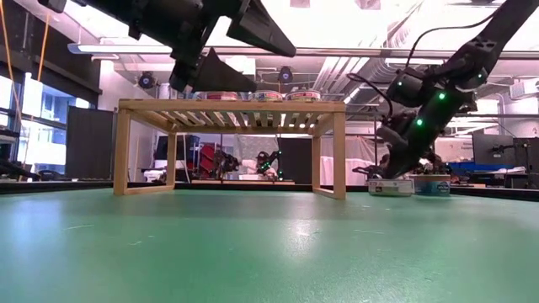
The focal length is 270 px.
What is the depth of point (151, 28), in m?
0.251
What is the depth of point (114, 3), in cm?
23.5
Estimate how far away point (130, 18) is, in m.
0.244
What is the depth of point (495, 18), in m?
0.463
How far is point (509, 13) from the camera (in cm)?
45.0
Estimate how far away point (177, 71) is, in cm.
31.6
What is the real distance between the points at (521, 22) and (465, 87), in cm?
13.1
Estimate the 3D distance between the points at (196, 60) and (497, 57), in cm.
51.3
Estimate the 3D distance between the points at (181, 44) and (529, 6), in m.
0.547
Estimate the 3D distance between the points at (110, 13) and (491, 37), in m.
0.566
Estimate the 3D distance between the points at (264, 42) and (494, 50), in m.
0.441
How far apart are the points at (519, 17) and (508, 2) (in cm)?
3.2
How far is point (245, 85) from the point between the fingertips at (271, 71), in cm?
4.3
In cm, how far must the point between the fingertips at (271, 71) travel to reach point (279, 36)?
5.5
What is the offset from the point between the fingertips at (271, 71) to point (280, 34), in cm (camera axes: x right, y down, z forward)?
0.8, -2.2, -4.9
